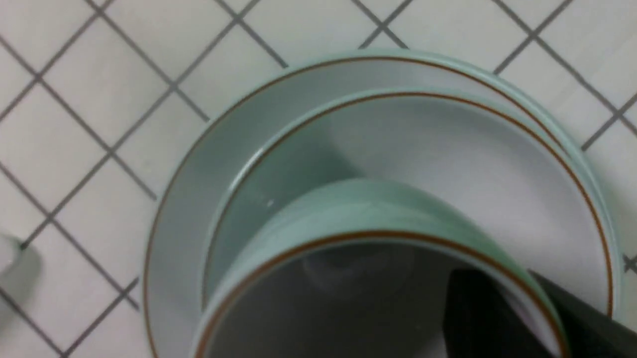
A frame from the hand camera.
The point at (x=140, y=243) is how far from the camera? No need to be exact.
approx. 0.20 m
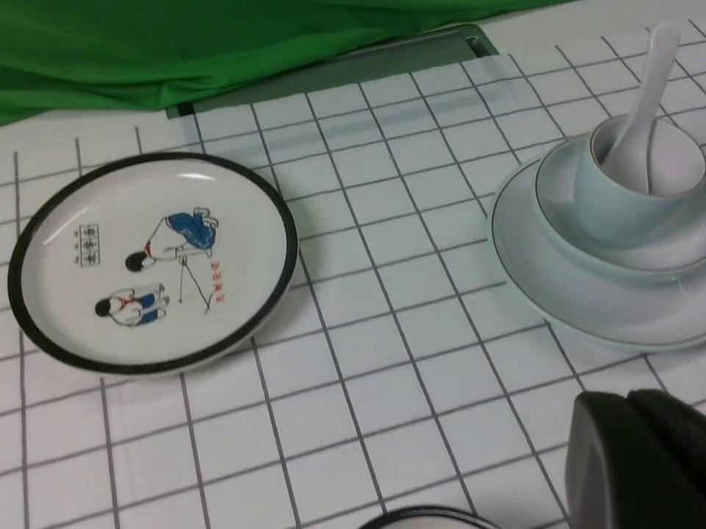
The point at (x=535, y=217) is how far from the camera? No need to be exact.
approx. 0.48 m
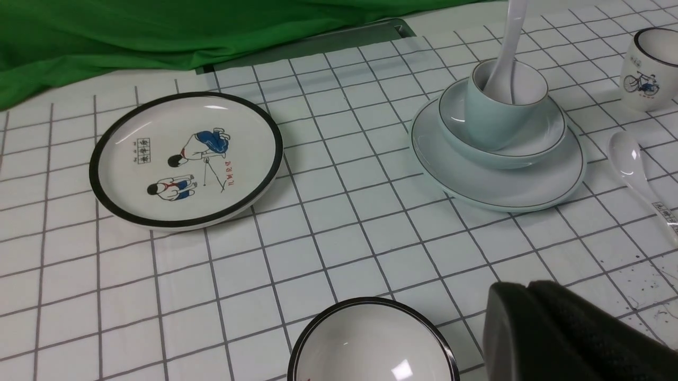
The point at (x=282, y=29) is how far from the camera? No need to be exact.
approx. 0.63 m
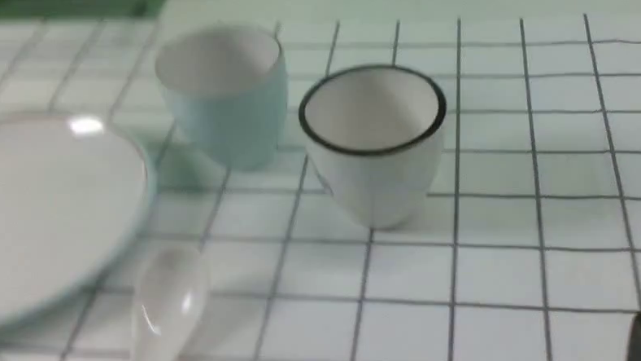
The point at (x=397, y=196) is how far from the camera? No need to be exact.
approx. 0.38 m
